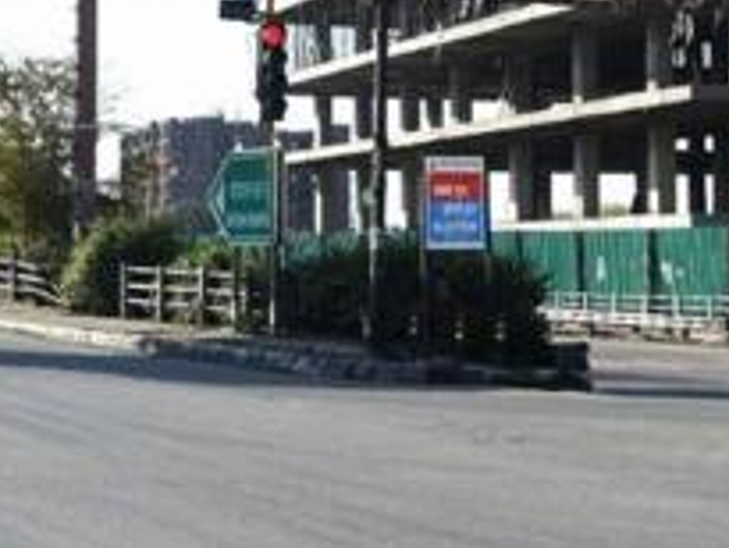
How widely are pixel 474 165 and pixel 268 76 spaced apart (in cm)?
313

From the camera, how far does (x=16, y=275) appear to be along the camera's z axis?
50.5 m

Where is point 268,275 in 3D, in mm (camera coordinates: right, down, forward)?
(-1564, 21, 33100)

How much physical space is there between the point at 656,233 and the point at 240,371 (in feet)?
91.0

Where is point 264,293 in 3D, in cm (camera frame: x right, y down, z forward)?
(-165, 32, 3366)

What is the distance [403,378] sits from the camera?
26.4 metres

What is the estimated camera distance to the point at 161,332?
3386 centimetres

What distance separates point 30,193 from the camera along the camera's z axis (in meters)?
55.3

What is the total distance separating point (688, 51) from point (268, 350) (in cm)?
4510

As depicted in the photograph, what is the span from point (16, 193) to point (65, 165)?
5.06ft

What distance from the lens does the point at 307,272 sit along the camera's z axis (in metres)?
32.3

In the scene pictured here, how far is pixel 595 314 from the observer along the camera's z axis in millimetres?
55692

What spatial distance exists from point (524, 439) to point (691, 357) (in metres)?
21.2

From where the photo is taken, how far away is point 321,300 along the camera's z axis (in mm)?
31849

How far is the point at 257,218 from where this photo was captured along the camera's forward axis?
3208cm

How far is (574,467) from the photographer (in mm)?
15421

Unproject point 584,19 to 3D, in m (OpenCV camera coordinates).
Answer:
(7.96, -9.24, 71.01)

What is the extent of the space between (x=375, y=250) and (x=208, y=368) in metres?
2.86
